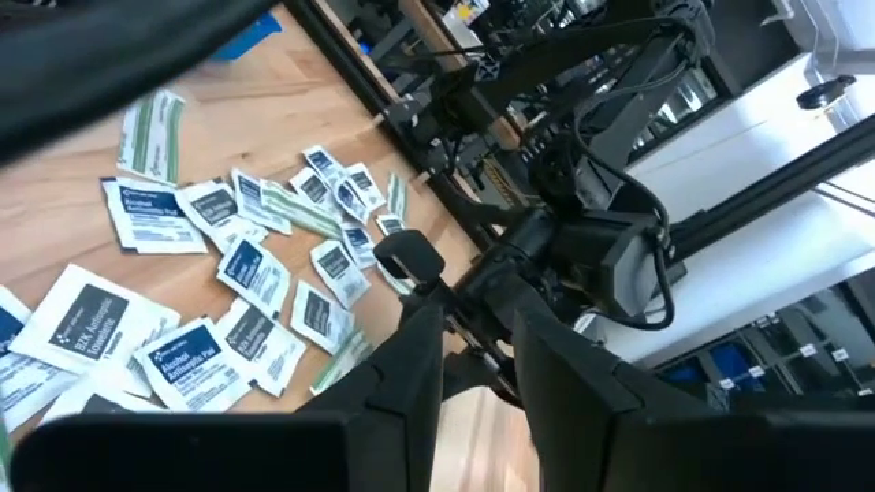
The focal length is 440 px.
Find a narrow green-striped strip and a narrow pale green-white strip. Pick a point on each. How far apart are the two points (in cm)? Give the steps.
Narrow green-striped strip: pixel (144, 131), depth ≈ 29.4 cm
Narrow pale green-white strip: pixel (280, 200), depth ≈ 36.7 cm
Offset in the image plane ≈ 7.6 cm
Depth offset = 36.7 - 29.4 = 7.3 cm
Distance = sqrt(offset in the image plane^2 + depth offset^2) = sqrt(7.6^2 + 7.3^2) = 10.5 cm
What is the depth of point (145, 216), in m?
0.259
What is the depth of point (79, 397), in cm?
18.5
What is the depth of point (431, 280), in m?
0.333
